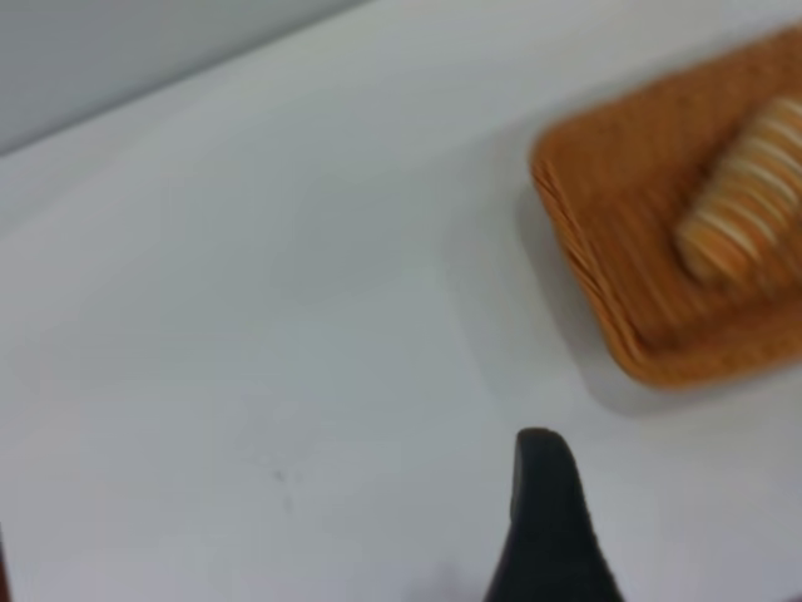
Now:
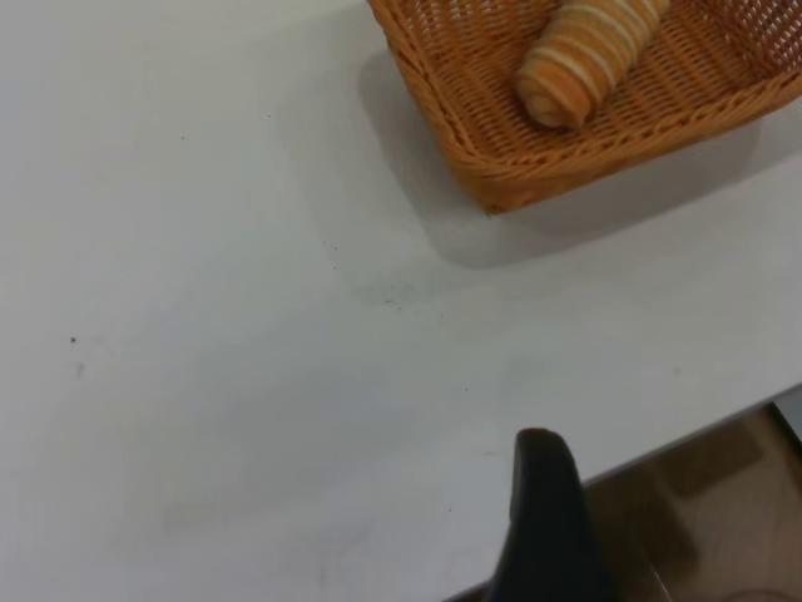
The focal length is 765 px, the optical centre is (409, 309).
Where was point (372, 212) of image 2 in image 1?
[533, 357]
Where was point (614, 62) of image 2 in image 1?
[775, 223]
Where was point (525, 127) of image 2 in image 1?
[683, 277]
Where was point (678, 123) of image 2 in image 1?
out of view
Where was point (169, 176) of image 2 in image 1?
[350, 316]
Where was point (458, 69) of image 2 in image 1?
[614, 208]
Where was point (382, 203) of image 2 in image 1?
[542, 348]
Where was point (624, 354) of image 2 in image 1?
[771, 515]
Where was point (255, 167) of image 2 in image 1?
[424, 308]
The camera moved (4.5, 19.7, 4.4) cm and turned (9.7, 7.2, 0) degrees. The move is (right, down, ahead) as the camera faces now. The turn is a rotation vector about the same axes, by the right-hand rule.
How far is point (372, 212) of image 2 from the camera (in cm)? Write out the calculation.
Match in image 1: (533, 357)
Lens distortion: small
Without the rotation = (533, 357) rotated by (-9.7, -7.2, 0) degrees = (437, 488)
Shift in y = 488 - 212 = 276 px
Pixels from centre = 488 - 309 = 179 px
Depth = (focal length * move down - pixels from centre * move ahead) / shift = (765 * 19.7 - 179 * 4.4) / 276 = (15070.5 - 787.6) / 276 = 14282.9 / 276 = 51.7 cm
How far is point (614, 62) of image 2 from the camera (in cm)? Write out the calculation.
Match in image 1: (775, 223)
Lens distortion: small
Without the rotation = (775, 223) rotated by (-9.7, -7.2, 0) degrees = (662, 354)
Shift in y = 354 - 62 = 292 px
Pixels from centre = 354 - 309 = 45 px
Depth = (focal length * move down - pixels from centre * move ahead) / shift = (765 * 19.7 - 45 * 4.4) / 292 = (15070.5 - 198) / 292 = 14872.5 / 292 = 50.9 cm
